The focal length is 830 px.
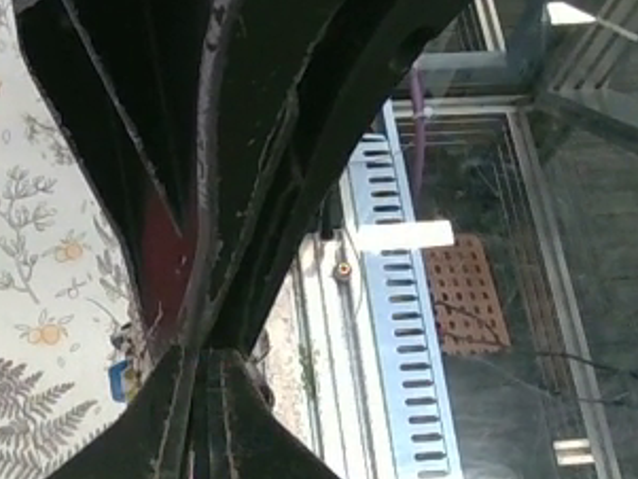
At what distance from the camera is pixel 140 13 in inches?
5.63

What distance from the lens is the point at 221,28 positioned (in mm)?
108

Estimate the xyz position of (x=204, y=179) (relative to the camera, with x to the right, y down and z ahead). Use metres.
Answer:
(-0.019, -0.010, 0.132)

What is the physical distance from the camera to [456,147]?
0.603m

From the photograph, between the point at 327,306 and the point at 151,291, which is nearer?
the point at 151,291

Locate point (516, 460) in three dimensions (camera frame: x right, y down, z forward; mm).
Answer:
(117, 133, 509)

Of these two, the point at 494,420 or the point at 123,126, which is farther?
the point at 494,420

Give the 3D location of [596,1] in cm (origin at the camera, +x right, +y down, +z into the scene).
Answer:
(21.4, -18.6, 67.8)

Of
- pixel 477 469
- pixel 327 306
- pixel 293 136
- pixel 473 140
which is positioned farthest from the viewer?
pixel 473 140

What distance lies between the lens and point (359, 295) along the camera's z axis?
54.1 centimetres

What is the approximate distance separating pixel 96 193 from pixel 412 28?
0.071m

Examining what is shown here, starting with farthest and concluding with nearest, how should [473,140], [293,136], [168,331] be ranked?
1. [473,140]
2. [168,331]
3. [293,136]

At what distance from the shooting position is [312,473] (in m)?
0.087

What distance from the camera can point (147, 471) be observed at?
0.279ft

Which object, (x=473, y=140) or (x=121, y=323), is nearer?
(x=121, y=323)

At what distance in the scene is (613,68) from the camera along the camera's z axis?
2.143 ft

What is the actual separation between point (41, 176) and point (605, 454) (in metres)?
0.401

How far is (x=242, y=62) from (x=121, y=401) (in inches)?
15.61

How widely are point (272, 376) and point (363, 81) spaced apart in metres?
0.393

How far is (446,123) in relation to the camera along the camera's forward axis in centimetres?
61.0

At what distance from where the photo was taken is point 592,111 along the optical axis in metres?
0.633

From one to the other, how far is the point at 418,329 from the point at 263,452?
450 mm

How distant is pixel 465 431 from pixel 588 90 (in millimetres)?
283
